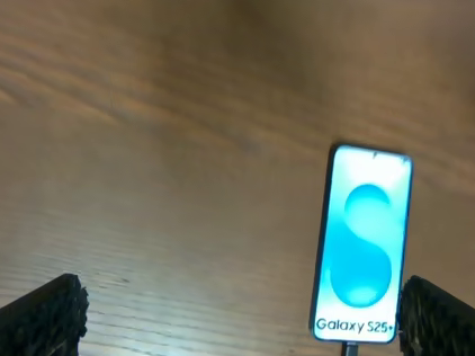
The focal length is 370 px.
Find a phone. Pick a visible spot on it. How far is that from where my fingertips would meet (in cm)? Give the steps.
Where the fingertips would meet: at (242, 296), depth ≈ 9.5 cm
Phone: at (369, 177), depth ≈ 30.4 cm
Ahead = object depth - fingertip depth = 30.4 - 9.5 = 20.9 cm
Right of the fingertips ≈ 10.4 cm
Down from the fingertips ≈ -2.5 cm
Straight-line distance = √(ahead² + right² + down²) = √(20.9² + 10.4² + (-2.5)²) = 23.5 cm
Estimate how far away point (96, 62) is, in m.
0.268
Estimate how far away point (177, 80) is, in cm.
28.1
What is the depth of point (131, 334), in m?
0.264
